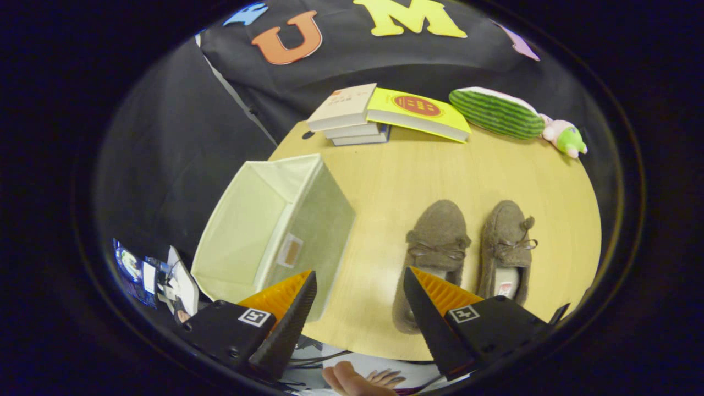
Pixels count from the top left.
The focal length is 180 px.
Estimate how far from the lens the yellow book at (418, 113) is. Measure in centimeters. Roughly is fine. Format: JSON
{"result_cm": 37}

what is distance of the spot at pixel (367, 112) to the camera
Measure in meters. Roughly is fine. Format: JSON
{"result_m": 0.38}

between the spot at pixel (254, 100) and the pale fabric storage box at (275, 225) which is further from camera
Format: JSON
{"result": "spot at pixel (254, 100)"}

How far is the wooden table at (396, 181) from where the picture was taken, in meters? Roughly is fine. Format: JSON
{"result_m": 0.38}

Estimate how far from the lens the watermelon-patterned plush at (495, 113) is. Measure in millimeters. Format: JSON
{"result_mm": 302}

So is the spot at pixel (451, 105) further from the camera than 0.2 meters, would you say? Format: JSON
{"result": true}

